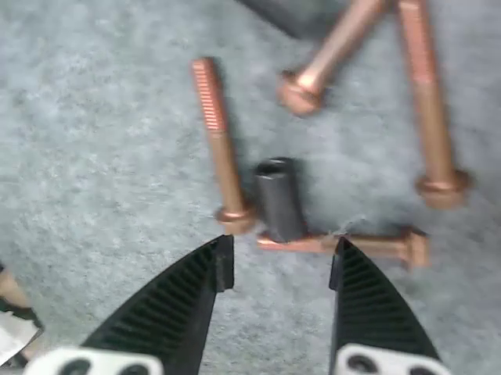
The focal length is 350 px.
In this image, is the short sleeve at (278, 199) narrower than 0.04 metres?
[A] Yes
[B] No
A
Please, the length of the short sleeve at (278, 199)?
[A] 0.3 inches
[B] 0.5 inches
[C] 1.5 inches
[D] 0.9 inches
C
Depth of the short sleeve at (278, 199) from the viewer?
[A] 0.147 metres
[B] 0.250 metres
A
